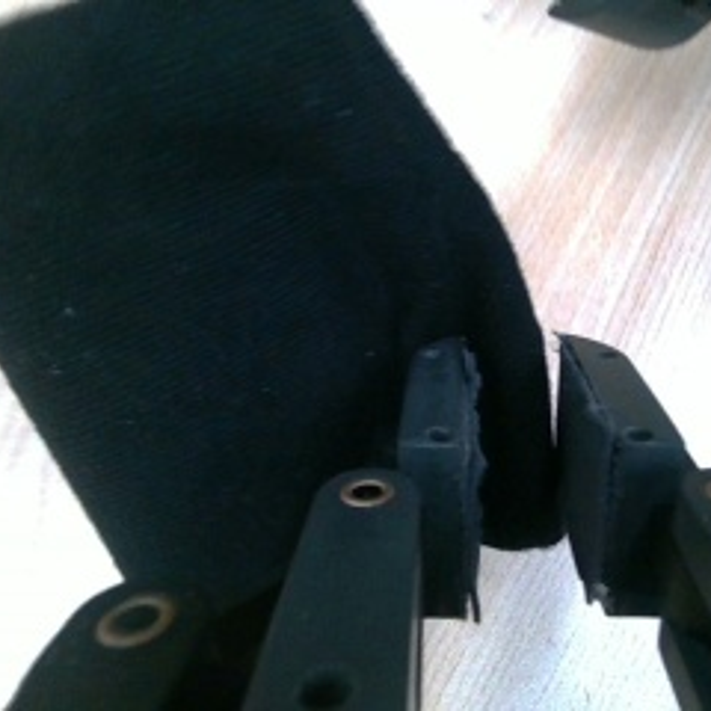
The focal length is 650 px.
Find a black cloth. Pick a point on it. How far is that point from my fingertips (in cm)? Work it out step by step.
Where the fingertips would meet: pixel (502, 398), depth ≈ 11.4 cm
Black cloth: pixel (197, 202), depth ≈ 8.9 cm
Forward = object depth − fingertip depth = 8.9 − 11.4 = -2.5 cm
Right of the fingertips ≈ -4.4 cm
Down from the fingertips ≈ -2.9 cm
Total distance = √(forward² + right² + down²) = √((-2.5)² + (-4.4)² + (-2.9)²) = 5.8 cm
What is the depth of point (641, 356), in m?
0.138
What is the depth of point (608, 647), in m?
0.129
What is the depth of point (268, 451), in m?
0.093
